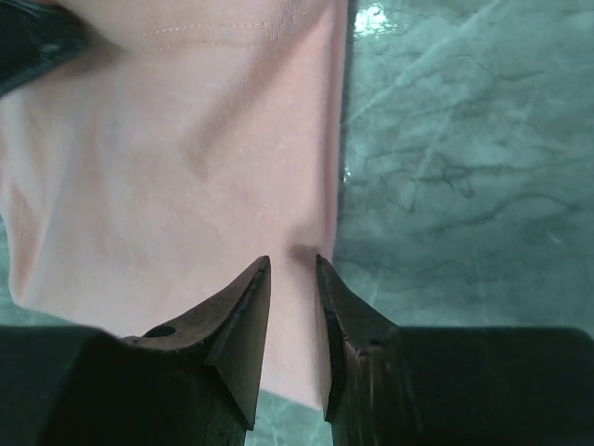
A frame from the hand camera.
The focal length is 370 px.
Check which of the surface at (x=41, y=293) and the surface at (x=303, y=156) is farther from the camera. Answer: The surface at (x=41, y=293)
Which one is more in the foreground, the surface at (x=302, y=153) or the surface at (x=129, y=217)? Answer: The surface at (x=302, y=153)
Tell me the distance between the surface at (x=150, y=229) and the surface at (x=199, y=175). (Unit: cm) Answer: 4.8 cm
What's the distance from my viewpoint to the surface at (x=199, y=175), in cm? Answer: 16.9 cm
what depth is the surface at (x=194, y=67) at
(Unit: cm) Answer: 14.7 cm
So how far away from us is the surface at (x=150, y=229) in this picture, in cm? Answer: 19.4 cm
